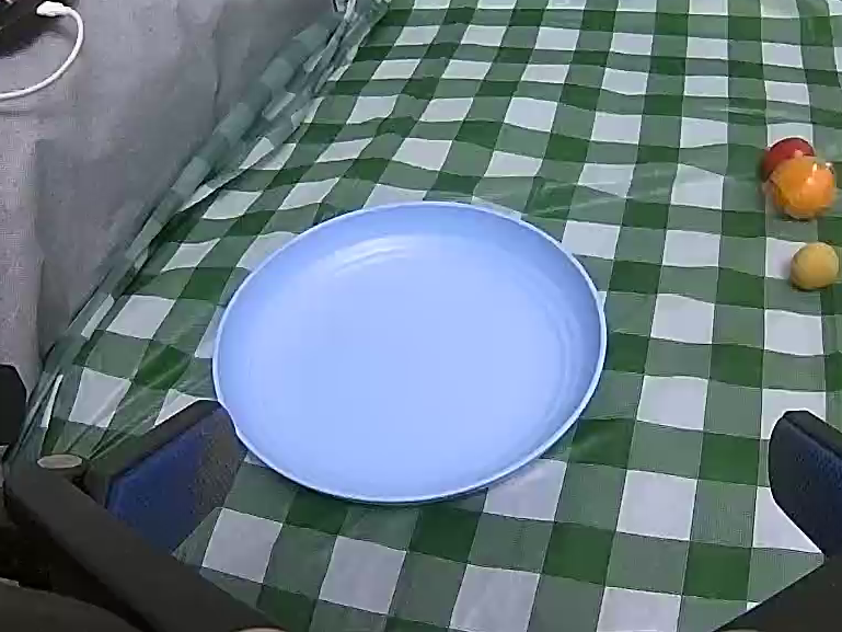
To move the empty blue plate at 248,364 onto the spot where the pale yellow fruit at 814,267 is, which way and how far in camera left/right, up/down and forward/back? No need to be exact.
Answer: right by 30 cm, then up by 5 cm, then forward by 3 cm
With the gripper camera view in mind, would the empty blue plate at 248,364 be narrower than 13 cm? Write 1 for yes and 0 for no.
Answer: 0
